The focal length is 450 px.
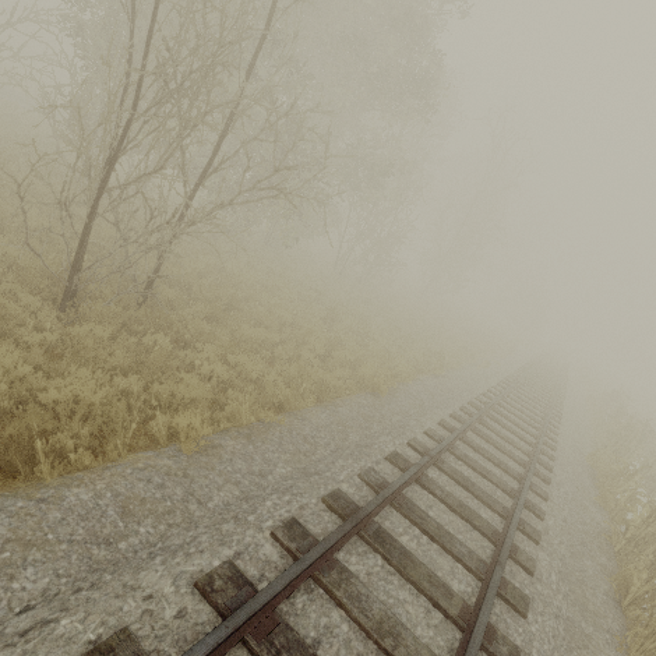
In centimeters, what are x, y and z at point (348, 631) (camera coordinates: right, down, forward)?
(18, 261, 390)

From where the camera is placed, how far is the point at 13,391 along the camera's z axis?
5615 mm

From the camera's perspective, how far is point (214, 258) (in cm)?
1482

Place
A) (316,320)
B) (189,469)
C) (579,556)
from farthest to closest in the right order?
(316,320)
(579,556)
(189,469)

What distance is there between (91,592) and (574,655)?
5329 mm

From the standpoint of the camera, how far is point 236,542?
419cm

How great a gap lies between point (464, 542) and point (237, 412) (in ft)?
11.9

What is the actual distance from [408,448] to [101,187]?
21.4ft

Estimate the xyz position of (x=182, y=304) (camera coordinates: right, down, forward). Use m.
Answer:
(-3.23, -0.52, 10.03)

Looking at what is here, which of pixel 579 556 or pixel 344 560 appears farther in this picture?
pixel 579 556

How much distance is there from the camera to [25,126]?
18.7 metres

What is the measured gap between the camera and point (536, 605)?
5494 millimetres

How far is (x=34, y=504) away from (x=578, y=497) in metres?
10.6

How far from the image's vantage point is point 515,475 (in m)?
8.93

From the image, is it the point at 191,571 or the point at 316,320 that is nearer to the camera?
the point at 191,571

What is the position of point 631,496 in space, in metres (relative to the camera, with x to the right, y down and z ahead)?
(7.29, 4.03, 10.60)

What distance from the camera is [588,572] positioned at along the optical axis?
717cm

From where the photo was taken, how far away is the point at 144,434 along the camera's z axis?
6.02 metres

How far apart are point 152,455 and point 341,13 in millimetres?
18669

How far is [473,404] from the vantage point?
1228 cm

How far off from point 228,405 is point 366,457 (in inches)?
88.7

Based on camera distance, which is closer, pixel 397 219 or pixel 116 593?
pixel 116 593

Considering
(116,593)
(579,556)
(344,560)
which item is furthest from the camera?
(579,556)
